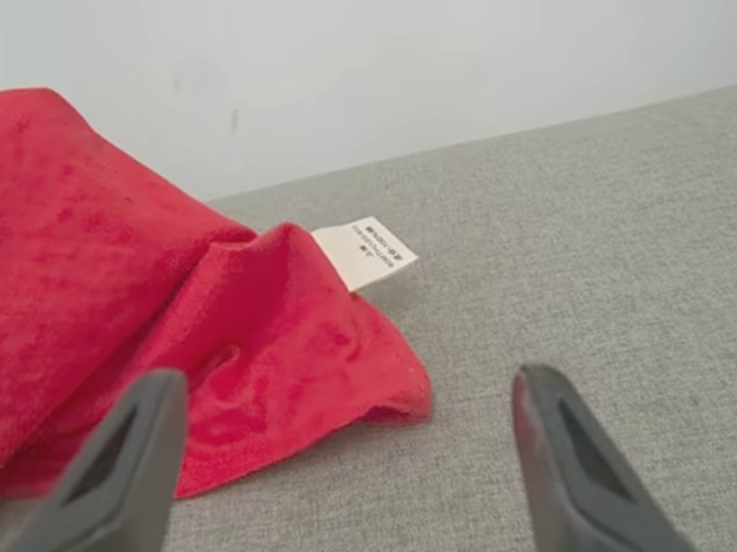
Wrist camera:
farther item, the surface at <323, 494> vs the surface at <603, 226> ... the surface at <603, 226>
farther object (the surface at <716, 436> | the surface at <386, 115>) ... the surface at <386, 115>
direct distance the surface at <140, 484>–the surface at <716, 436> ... 17.6cm
